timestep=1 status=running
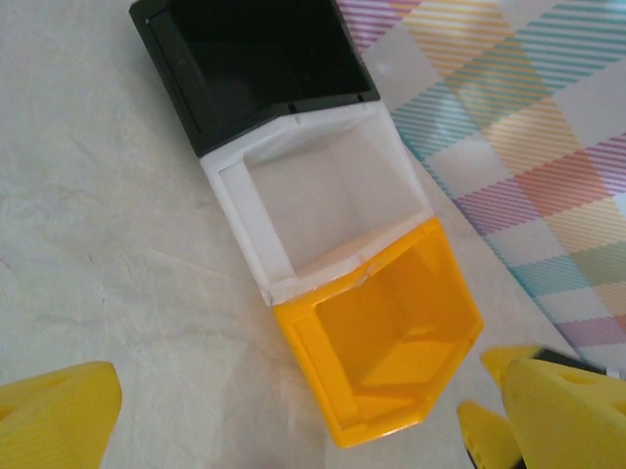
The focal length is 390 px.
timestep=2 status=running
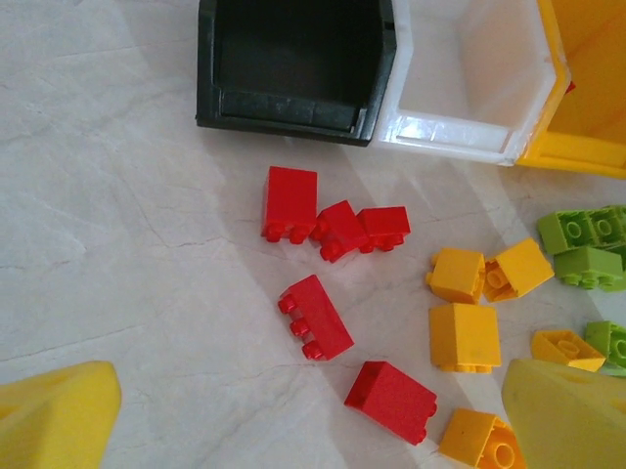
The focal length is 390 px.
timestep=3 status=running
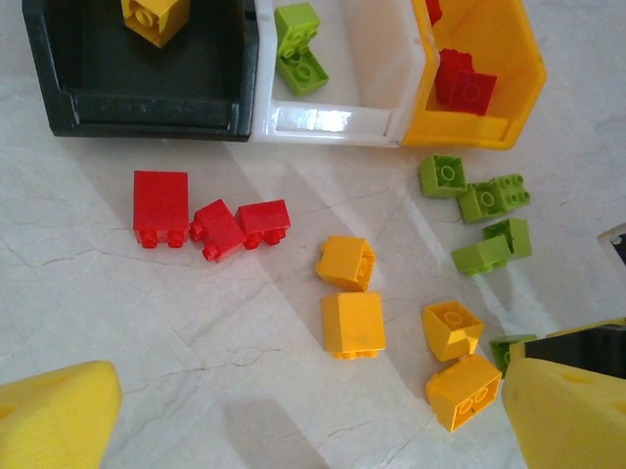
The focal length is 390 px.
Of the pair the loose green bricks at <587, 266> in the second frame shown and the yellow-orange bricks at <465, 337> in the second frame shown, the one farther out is the loose green bricks.
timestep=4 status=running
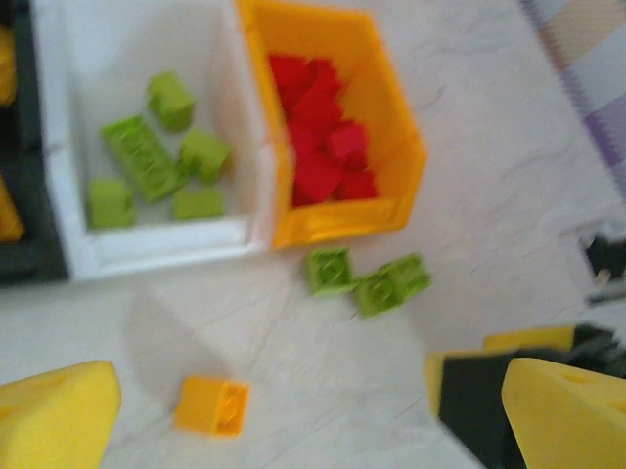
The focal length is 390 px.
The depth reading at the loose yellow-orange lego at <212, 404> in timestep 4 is 22.4 centimetres.
